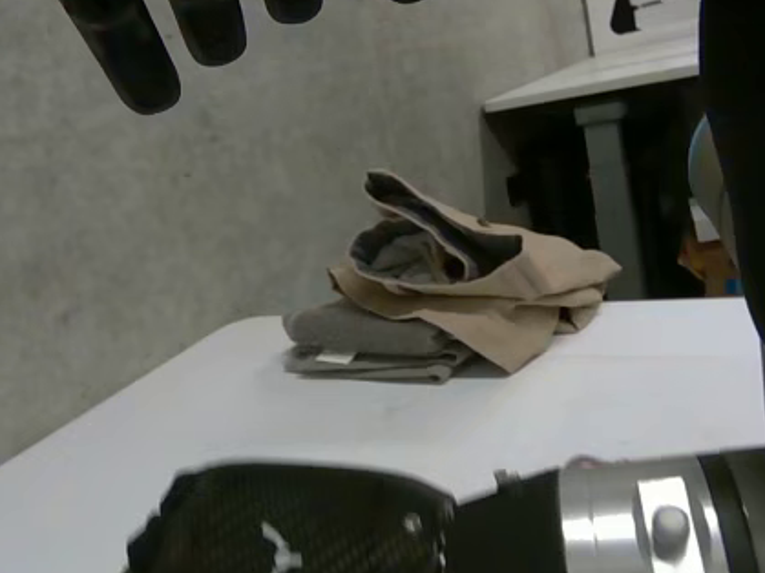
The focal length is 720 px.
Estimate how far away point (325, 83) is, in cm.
121.2
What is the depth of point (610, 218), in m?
1.54
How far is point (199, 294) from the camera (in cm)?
94.9
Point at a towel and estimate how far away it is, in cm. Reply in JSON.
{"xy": [503, 287], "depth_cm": 61.9}
